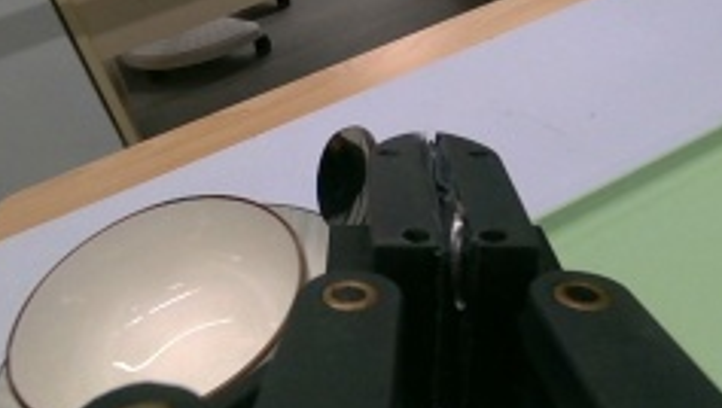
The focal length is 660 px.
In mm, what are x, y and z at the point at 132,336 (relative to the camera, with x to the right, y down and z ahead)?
(-98, 56, 289)

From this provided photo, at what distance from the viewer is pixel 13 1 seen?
1224 mm

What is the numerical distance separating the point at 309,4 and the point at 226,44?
15.64 inches

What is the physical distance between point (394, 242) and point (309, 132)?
37.9 cm

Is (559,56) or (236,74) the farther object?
(236,74)

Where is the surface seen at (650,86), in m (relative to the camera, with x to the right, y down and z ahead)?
(0.185, -0.075, 0.417)

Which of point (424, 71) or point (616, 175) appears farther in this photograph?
point (424, 71)

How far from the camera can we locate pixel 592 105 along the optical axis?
0.415 m

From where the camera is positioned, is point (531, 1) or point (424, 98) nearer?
point (424, 98)

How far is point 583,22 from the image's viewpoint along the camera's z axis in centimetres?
50.0

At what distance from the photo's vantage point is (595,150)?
380 millimetres

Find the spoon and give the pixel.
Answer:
(348, 168)

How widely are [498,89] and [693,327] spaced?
0.724 feet

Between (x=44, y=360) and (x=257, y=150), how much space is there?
0.221 m

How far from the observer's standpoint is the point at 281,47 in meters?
1.941

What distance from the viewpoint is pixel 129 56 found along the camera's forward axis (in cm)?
187.1

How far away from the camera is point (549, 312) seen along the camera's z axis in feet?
0.230

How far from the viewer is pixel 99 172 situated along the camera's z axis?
51.0cm
